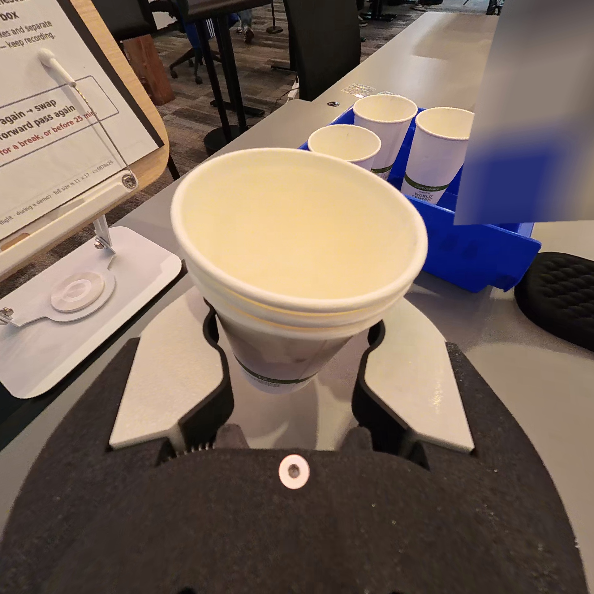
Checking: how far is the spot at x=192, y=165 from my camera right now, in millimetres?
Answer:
1795 millimetres
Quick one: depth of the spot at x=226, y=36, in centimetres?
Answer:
64.8 centimetres
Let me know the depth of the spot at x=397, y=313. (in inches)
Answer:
4.0 inches
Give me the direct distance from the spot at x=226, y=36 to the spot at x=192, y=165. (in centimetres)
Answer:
130.8 centimetres
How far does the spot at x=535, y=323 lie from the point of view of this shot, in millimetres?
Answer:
291 millimetres
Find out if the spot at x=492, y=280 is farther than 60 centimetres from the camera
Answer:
No
